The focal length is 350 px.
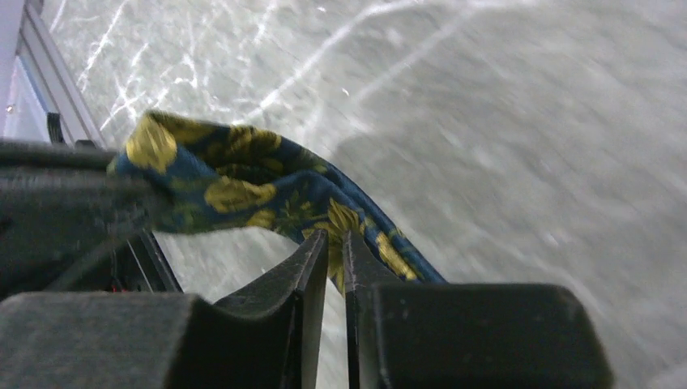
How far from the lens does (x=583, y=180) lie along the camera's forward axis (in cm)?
10.9

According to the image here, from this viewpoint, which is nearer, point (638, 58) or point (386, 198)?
point (638, 58)

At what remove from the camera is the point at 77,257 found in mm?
99

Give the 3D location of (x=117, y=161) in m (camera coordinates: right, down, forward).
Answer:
(-0.064, -0.009, 0.097)

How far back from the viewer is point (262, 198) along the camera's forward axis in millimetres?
123

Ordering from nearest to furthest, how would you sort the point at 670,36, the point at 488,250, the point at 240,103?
the point at 670,36 < the point at 488,250 < the point at 240,103

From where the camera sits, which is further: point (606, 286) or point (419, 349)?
point (606, 286)

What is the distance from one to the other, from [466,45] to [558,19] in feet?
0.095

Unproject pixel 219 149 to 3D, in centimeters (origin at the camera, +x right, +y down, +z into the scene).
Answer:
(-4.3, -1.4, 11.6)

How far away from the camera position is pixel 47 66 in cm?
35.6

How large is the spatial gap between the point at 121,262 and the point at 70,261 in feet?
0.646

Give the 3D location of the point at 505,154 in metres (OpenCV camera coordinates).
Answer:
(0.054, -0.013, 0.122)

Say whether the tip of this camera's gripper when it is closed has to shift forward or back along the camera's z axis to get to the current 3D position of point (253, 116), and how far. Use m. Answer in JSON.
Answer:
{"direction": "forward", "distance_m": 0.042}

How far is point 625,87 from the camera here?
10.2 cm

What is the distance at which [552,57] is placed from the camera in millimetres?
111

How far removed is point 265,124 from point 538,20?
13.1cm

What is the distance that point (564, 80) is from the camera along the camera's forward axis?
4.33 inches

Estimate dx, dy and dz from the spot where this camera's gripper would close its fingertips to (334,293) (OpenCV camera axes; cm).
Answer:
(-0.2, 3.0, 2.0)

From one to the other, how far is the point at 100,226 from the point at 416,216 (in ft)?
0.349

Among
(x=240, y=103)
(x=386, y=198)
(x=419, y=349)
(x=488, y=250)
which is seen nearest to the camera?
(x=419, y=349)

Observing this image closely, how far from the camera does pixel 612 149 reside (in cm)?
10.4

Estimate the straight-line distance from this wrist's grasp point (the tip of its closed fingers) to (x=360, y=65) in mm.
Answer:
74

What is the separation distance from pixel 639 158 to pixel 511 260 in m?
0.049

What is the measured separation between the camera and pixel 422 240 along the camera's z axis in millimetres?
142

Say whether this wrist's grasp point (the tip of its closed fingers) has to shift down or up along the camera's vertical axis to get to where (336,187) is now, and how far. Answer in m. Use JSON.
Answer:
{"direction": "up", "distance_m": 0.021}

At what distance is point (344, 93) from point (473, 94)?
5.7cm

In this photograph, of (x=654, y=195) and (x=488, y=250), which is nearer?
(x=654, y=195)
